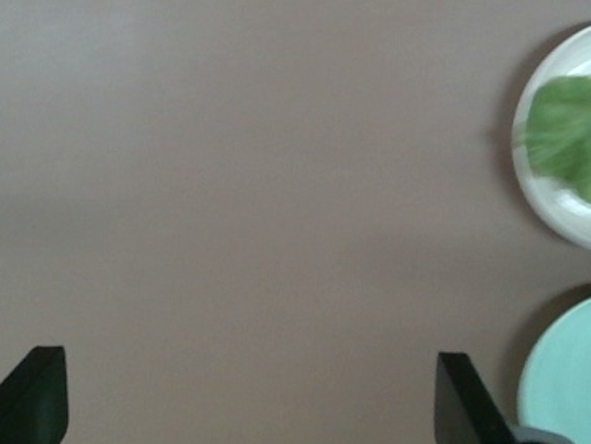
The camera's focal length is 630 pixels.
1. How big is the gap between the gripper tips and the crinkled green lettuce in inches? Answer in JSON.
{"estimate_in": 16.7}
